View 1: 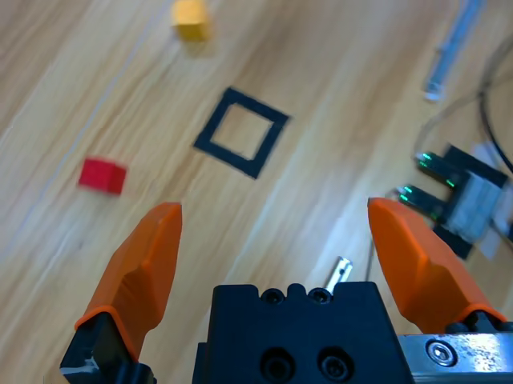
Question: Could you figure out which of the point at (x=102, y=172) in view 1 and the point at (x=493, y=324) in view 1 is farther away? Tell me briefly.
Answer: Farther: the point at (x=102, y=172) in view 1

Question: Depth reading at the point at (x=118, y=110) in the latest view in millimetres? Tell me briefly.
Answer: Close to 453 millimetres.

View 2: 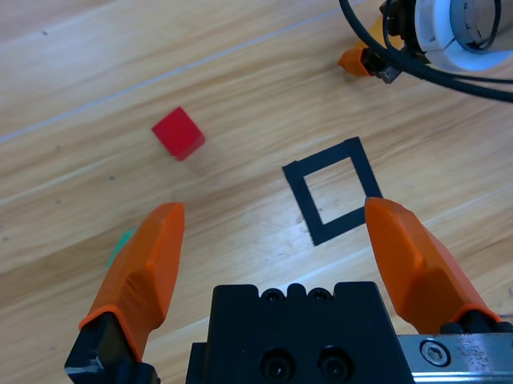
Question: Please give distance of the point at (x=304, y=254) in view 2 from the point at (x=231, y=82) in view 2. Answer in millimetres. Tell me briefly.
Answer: Roughly 225 millimetres in a straight line.

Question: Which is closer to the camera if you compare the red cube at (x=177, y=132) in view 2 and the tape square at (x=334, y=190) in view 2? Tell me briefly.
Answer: The red cube.

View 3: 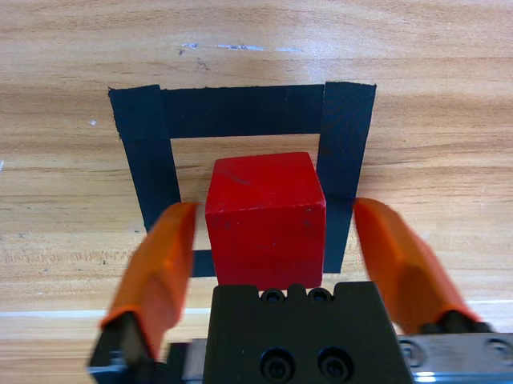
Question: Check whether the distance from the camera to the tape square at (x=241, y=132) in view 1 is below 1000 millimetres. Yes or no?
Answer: Yes.

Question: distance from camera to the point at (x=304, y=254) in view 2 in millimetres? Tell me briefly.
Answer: About 378 millimetres from the camera.

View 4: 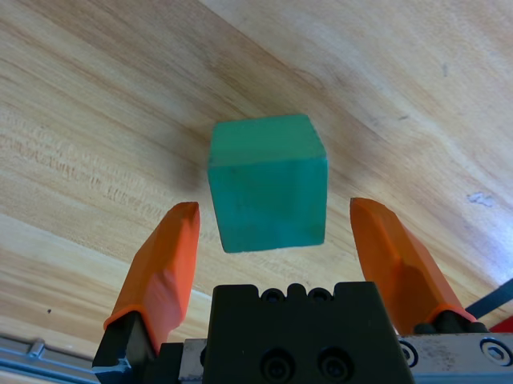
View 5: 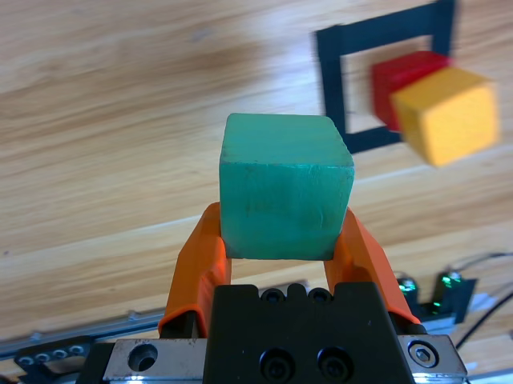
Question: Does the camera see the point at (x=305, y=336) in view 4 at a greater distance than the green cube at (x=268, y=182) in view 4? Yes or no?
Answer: No.

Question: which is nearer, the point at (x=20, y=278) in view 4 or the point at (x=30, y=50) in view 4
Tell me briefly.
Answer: Going with the point at (x=30, y=50) in view 4.

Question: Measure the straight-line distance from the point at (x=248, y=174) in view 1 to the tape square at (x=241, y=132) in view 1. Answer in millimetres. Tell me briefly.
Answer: Just about 61 millimetres.

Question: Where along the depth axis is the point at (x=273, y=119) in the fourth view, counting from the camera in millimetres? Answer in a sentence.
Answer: I'd estimate 134 millimetres.

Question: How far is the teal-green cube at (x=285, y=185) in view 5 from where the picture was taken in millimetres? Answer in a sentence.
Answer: It's roughly 101 millimetres from the lens.

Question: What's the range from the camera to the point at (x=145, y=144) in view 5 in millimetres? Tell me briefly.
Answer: Maybe 253 millimetres.

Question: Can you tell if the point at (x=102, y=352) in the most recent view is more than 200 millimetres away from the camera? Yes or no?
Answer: No.

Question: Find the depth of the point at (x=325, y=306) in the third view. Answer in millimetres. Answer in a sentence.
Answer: It's roughly 74 millimetres from the lens.

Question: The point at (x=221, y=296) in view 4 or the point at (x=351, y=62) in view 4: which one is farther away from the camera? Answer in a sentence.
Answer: The point at (x=351, y=62) in view 4 sits farther back.

